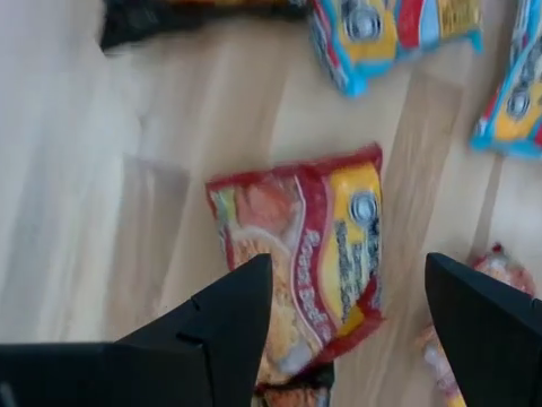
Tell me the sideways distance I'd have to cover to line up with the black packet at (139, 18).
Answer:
left 10.2 centimetres
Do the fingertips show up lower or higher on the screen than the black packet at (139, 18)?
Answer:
lower
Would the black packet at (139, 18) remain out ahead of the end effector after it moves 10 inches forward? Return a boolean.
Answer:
false
